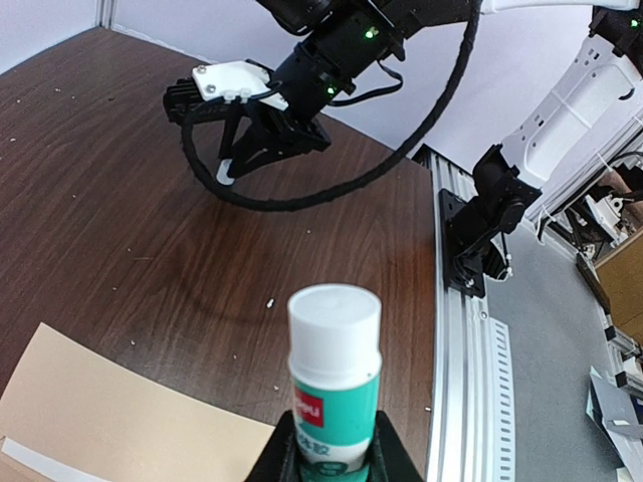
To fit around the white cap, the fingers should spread 1.7 cm.
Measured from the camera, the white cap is 5.9 cm away.
